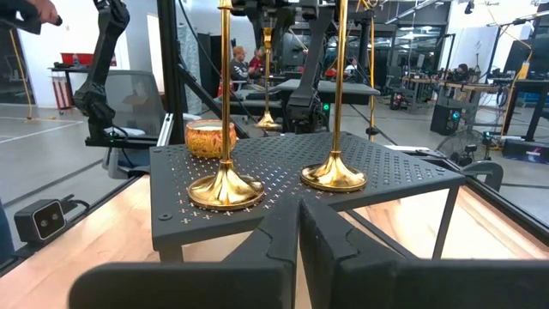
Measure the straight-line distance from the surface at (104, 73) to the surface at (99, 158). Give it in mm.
2609 mm
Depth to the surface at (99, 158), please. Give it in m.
3.008 m
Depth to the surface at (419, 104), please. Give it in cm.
558.4 cm
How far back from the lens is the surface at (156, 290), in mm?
35 mm
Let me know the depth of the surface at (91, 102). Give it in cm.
76.8 cm
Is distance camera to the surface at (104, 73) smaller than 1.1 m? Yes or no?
yes
